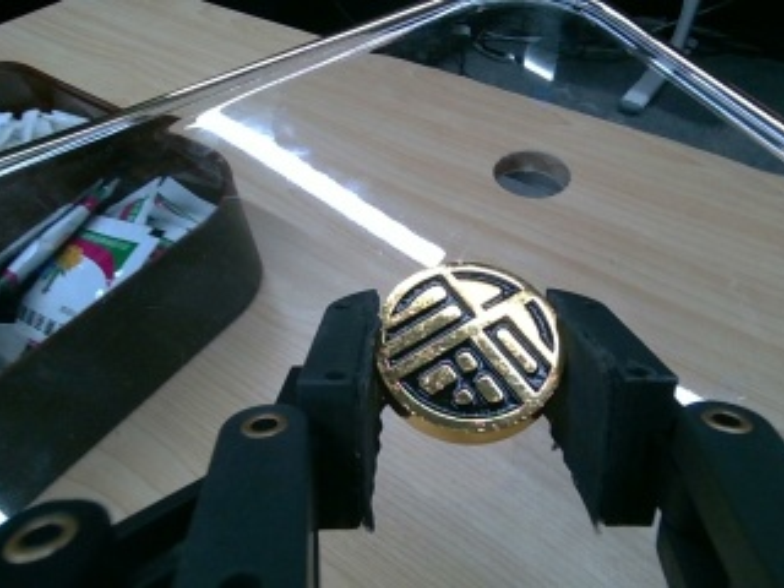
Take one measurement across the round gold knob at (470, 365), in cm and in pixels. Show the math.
Actual size ~ 3.3 cm
Opposite edges: (470, 263), (470, 442)
Size in pixels = 442 - 263 = 179 px
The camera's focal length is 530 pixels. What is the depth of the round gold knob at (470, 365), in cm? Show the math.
Depth = focal length * actual size / size in pixels = 530 * 3.3 / 179 = 9.8 cm
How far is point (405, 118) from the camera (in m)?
0.395
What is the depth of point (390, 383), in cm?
8.9
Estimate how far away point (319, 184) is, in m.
0.349
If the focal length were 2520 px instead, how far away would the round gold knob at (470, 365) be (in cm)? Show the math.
Depth = focal length * actual size / size in pixels = 2520 * 3.3 / 179 = 46.5 cm
